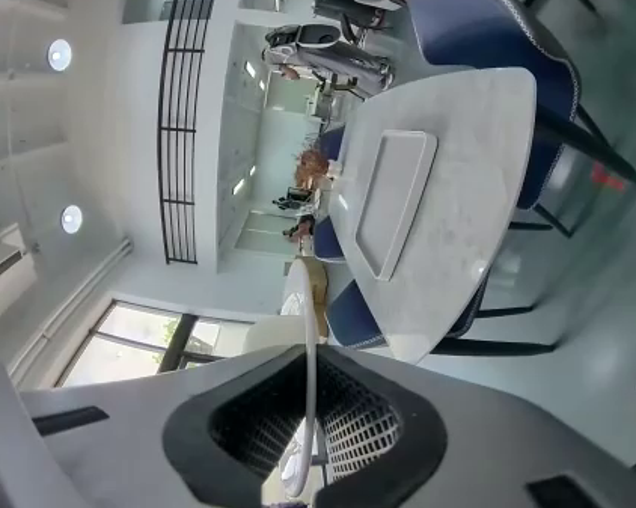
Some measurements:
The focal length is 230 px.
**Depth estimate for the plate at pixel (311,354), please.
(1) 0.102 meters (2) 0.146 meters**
(1)

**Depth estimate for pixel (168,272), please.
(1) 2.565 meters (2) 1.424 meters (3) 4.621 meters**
(3)

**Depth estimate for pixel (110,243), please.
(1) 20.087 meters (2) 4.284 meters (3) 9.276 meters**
(2)

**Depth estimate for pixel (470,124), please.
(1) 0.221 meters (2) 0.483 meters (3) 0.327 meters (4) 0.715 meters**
(3)

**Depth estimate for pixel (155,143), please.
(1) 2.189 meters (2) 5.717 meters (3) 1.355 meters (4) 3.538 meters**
(4)

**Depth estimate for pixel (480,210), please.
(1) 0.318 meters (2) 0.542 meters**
(1)

